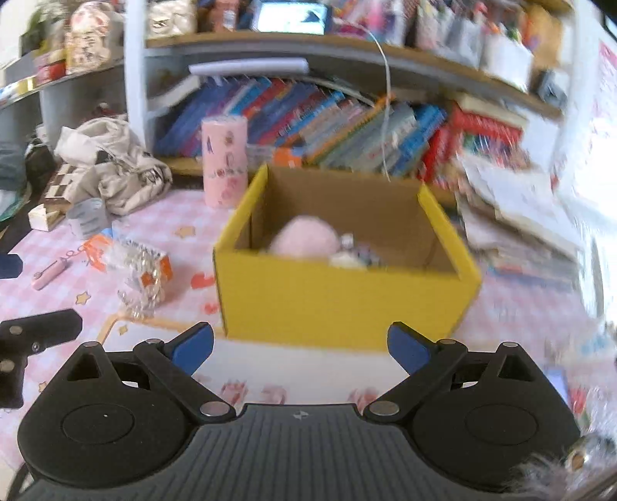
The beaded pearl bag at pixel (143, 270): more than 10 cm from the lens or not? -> Yes
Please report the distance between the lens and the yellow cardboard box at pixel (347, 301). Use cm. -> 24.6 cm.
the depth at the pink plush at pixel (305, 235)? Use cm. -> 33.8 cm.
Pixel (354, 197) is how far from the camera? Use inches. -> Close to 16.2 in.
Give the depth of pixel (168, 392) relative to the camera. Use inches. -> Looks like 2.4 in.
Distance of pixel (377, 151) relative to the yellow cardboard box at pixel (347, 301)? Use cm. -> Roughly 45.2 cm in a straight line.
